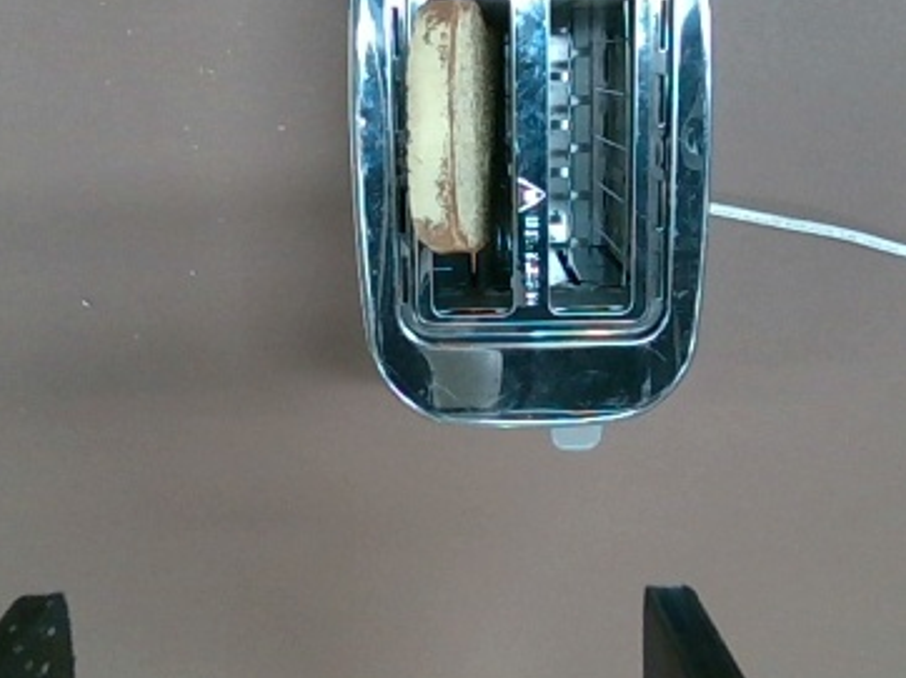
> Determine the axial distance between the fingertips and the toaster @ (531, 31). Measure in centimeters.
The toaster @ (531, 31): 26.1 cm.
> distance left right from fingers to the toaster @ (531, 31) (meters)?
0.059 m to the right.
